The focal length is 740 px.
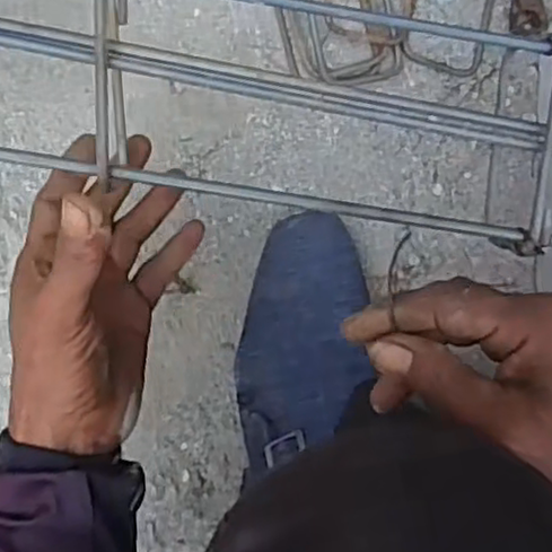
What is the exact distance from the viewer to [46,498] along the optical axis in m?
0.353

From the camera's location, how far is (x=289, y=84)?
0.354 m

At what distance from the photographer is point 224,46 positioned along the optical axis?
52.1 cm

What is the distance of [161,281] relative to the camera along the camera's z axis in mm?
435

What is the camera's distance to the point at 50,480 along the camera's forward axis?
35.2cm

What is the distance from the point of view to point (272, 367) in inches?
20.97

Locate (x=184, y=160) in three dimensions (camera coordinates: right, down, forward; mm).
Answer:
(-65, -85, 532)

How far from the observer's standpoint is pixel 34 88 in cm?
51.9

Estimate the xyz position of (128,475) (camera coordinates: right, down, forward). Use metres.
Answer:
(-0.070, 0.092, 0.384)

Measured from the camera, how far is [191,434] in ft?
1.896

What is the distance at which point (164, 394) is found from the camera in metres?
0.571
